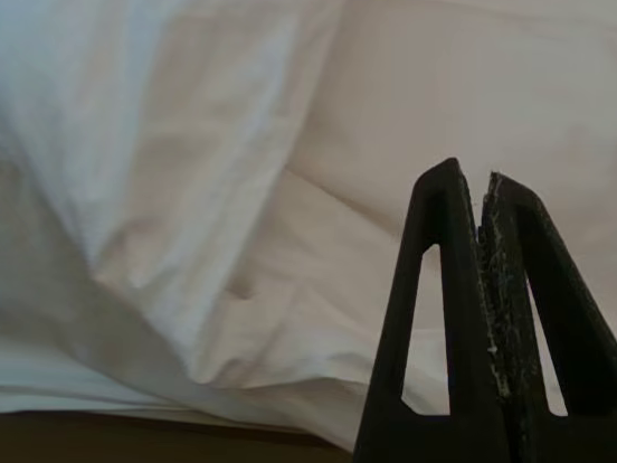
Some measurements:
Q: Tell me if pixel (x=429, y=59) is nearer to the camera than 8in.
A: no
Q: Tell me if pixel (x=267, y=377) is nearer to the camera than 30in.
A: yes
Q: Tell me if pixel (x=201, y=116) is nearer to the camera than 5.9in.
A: no
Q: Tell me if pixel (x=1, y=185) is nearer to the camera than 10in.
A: no
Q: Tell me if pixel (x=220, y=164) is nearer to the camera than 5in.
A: no
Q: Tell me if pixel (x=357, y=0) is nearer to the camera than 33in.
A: yes
